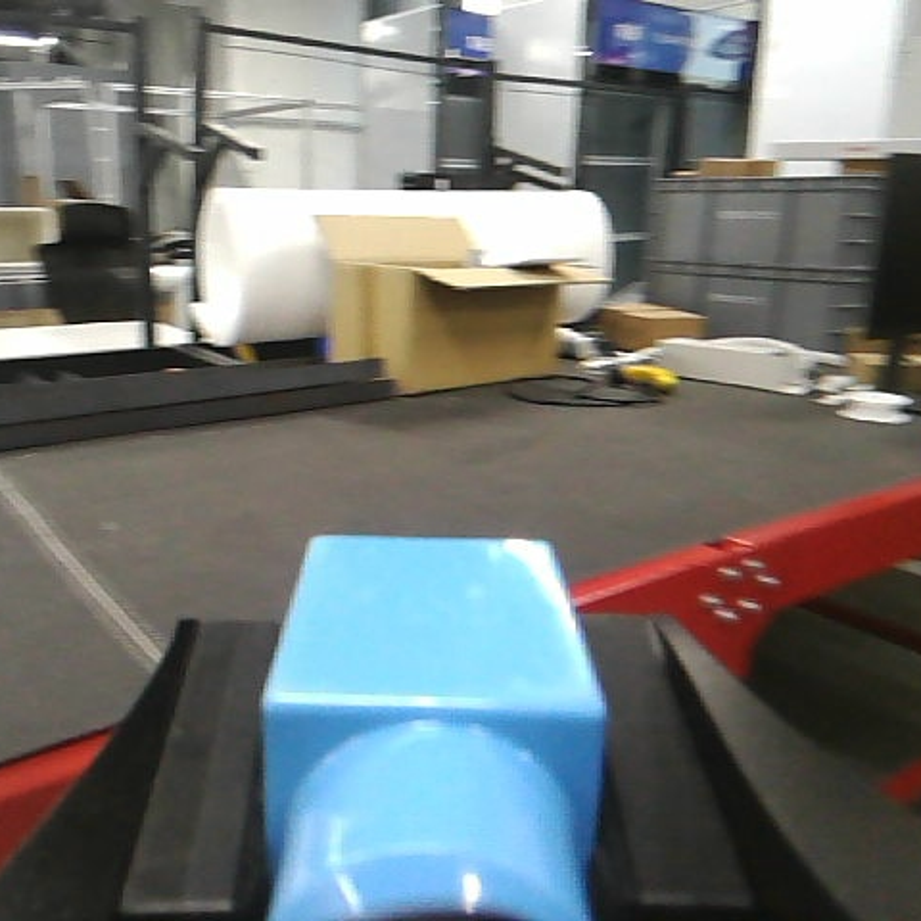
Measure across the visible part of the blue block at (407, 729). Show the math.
Physical size ≈ 2.9 cm
Edge pixels: (263, 729), (603, 729)
Apparent size = 603 - 263 = 340 px
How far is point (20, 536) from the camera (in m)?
1.133
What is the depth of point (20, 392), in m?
1.331
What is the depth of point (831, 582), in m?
1.147
